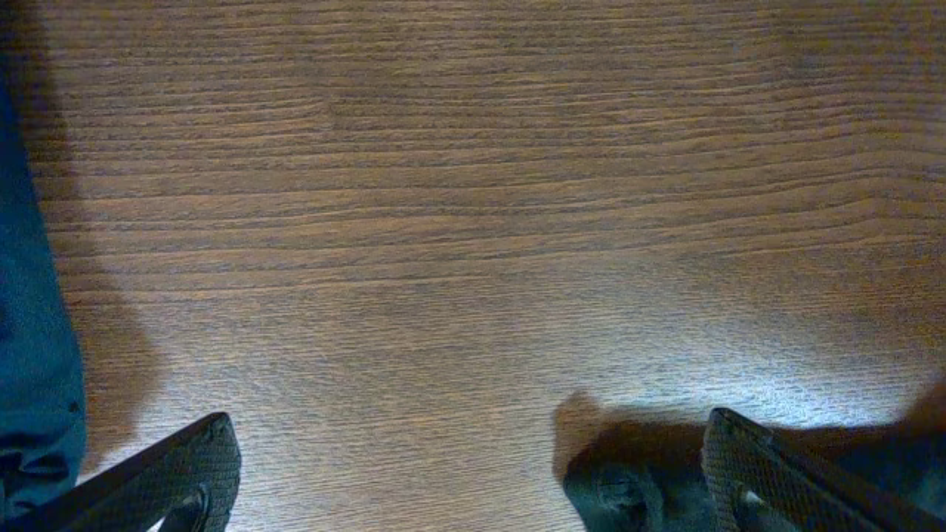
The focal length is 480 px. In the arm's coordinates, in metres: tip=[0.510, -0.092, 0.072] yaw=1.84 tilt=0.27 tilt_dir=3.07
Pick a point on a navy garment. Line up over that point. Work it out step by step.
Navy garment: pixel (40, 361)
Spot straight below the gripper: (451, 315)
Error right in the picture ≈ -0.128 m
Error up in the picture ≈ -0.007 m
Picture right, in the arm's axes = (cos(yaw), sin(yaw)) = (cos(1.84), sin(1.84)) = (-0.266, 0.964)
Picture up, in the arm's axes = (-sin(yaw), cos(yaw)) = (-0.964, -0.266)
Move = error right × picture right + error up × picture up = -0.128 × (-0.266, 0.964) + (-0.007) × (-0.964, -0.266) = (0.041, -0.122) m
Goal = tip + move = (0.510, -0.092) + (0.041, -0.122) = (0.551, -0.214) m
Length of the move = √(0.041² + (-0.122)²) = 0.129 m
Lined up to begin with (within 0.02 m)? 0.129 ≥ 0.02, so no
